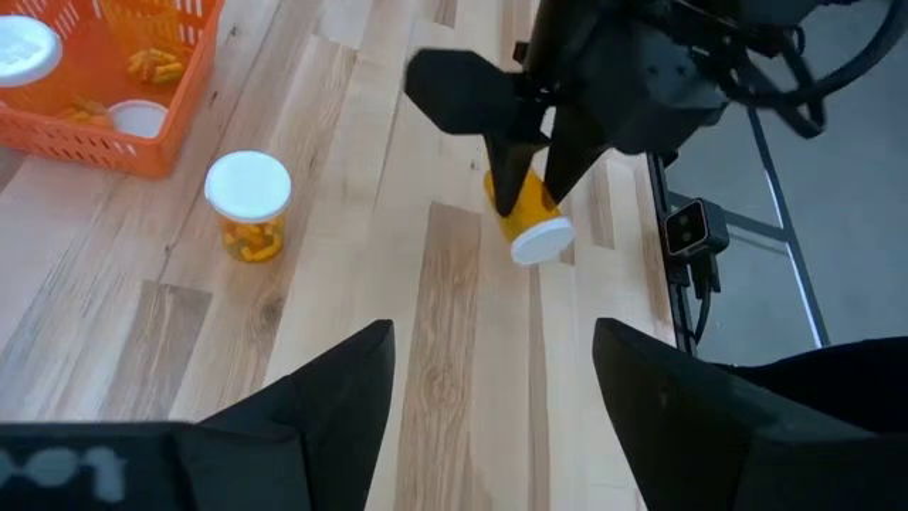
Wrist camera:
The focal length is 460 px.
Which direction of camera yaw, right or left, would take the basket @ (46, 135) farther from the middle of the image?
right

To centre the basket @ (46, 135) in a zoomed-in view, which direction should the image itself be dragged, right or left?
right

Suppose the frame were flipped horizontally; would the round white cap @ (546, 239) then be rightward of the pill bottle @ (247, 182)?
no

